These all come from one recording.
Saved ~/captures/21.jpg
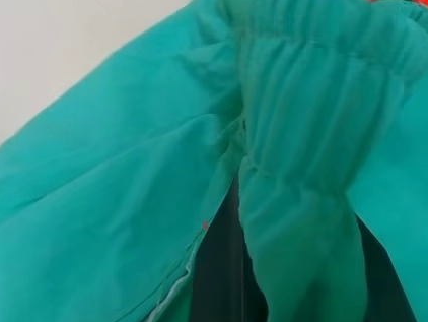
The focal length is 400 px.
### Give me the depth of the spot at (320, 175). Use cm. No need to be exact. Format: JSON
{"value_cm": 6}

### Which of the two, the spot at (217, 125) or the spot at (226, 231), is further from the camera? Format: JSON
{"value": "spot at (217, 125)"}

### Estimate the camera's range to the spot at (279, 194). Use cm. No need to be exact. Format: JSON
{"value_cm": 6}

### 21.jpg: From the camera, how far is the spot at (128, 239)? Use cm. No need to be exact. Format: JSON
{"value_cm": 11}

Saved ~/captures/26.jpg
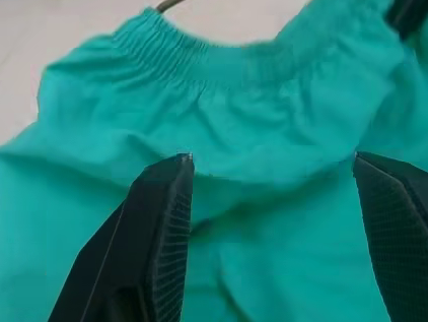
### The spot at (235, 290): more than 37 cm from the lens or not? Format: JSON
{"value": false}

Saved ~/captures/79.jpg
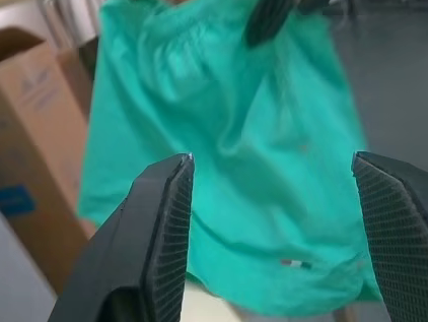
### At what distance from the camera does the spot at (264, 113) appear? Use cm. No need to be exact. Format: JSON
{"value_cm": 35}

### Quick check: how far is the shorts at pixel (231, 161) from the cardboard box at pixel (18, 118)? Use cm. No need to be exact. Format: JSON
{"value_cm": 72}

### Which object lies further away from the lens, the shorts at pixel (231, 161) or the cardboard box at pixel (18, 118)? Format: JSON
{"value": "cardboard box"}

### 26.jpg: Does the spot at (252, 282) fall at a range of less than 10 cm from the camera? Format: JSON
{"value": false}

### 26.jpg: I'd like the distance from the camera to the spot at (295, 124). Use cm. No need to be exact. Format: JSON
{"value_cm": 21}

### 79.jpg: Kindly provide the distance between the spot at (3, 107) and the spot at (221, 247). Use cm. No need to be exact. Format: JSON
{"value_cm": 75}

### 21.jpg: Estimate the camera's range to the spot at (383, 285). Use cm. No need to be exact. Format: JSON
{"value_cm": 6}

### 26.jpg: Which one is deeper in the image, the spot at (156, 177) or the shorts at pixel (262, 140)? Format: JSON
{"value": "shorts at pixel (262, 140)"}

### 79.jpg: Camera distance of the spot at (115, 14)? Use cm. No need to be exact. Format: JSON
{"value_cm": 36}

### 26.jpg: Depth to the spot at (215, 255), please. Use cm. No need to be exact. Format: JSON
{"value_cm": 20}

